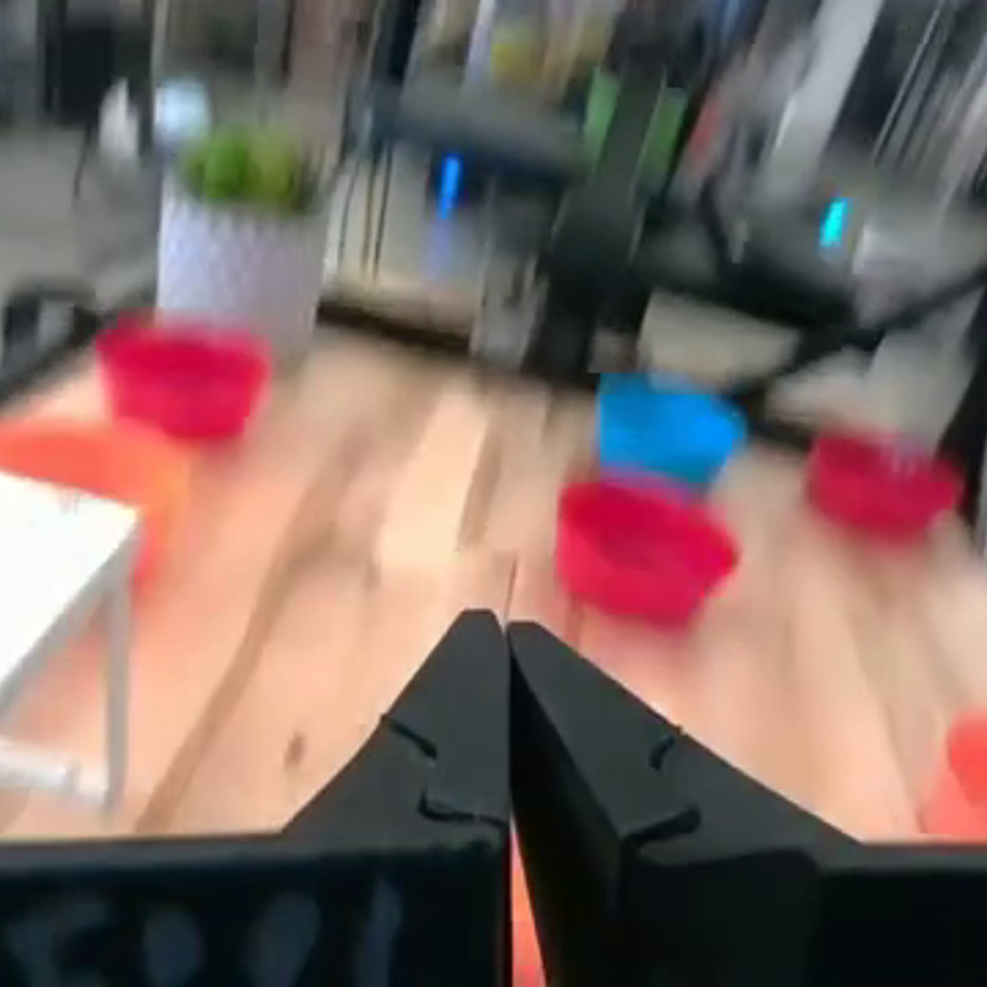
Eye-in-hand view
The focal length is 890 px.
How far left or right should I steer the arm to line up with the orange bowl at pixel column 105, row 461?
188 mm to the left
Measure the sideways offset of the red bowl at pixel column 659, row 579 from the jaws.
107 mm to the right
how far ahead of the gripper tips is the orange bowl at pixel column 105, row 461 along its axis
360 mm
How far must the jaws travel forward to reach the level of the red bowl at pixel column 659, row 579?
326 mm
